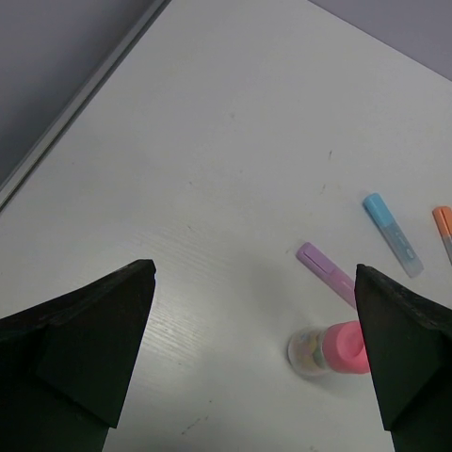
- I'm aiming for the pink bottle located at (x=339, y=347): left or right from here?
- That's right.
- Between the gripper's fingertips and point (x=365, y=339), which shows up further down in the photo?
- In the photo, point (x=365, y=339) appears further down.
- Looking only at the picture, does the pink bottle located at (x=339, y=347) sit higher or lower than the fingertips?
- The pink bottle located at (x=339, y=347) is lower in the picture.
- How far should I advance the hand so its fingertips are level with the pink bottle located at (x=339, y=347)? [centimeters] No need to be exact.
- Approx. 3 cm.
